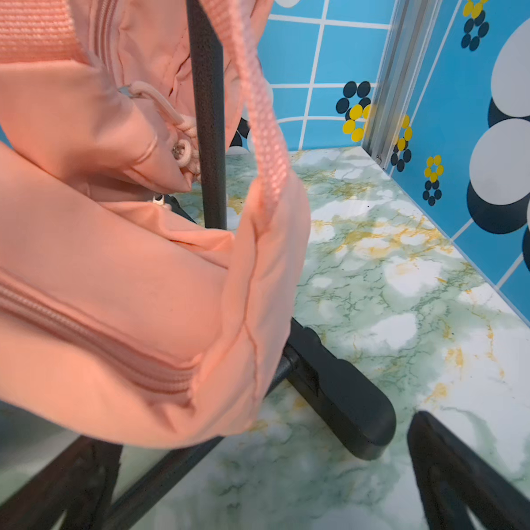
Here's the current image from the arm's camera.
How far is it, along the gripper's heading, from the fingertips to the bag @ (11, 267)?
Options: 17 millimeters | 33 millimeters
33 millimeters
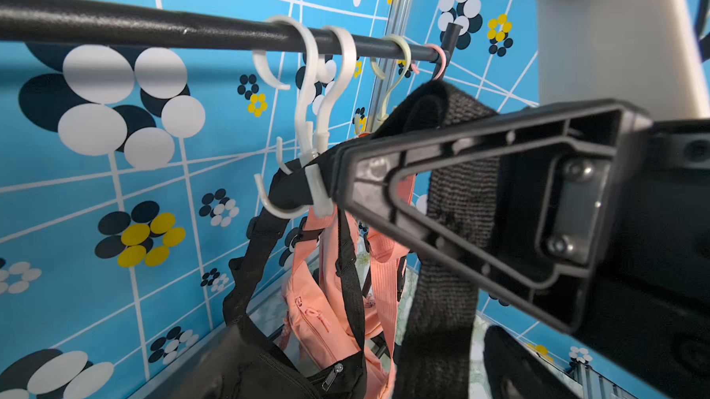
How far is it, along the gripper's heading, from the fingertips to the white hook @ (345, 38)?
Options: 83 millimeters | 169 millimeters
169 millimeters
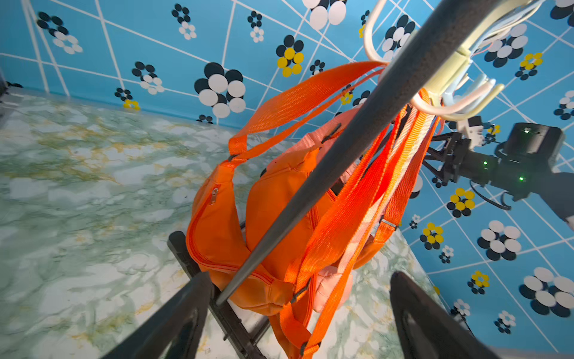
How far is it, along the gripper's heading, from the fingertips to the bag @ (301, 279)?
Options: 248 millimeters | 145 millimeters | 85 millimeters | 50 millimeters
85 millimeters
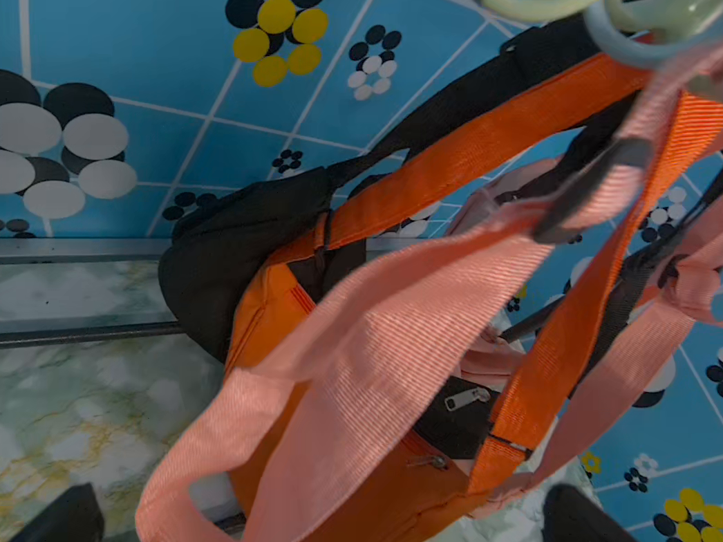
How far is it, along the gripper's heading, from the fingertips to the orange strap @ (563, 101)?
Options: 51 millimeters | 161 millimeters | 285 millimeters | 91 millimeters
161 millimeters
